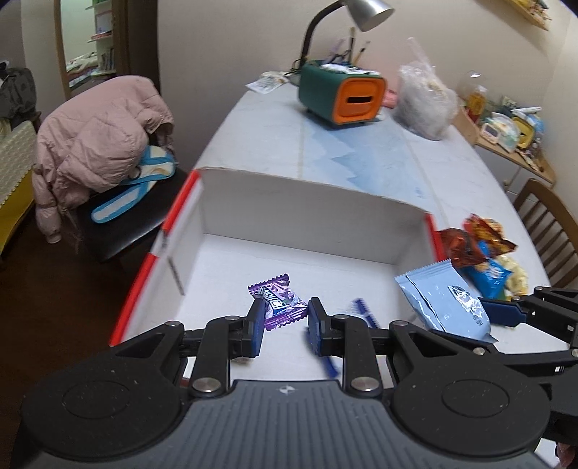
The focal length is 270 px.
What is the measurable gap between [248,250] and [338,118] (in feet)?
1.362

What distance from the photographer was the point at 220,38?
0.832 m

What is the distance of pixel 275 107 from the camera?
2.158ft

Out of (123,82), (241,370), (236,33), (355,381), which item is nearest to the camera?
(355,381)

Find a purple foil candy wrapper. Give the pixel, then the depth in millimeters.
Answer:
(278, 303), 155 millimeters

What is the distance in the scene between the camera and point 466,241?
13.31 inches

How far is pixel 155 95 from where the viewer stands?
32.03 inches

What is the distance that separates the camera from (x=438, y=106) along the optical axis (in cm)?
61.4

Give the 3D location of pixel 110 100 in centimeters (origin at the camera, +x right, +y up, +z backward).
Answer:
(-59.5, 47.4, -67.9)

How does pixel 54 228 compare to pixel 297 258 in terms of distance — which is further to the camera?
pixel 54 228

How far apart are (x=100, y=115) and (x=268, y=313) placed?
0.894 metres

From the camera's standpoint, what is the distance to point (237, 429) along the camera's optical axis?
0.148ft

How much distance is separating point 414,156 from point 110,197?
3.021 ft

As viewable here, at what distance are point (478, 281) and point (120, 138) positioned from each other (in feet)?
3.063

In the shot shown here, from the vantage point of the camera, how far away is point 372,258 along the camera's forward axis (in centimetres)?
36.0

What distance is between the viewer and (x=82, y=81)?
1953 mm

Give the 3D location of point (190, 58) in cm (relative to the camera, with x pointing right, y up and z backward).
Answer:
(-40.0, 76.4, -89.8)

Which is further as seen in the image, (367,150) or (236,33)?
(236,33)
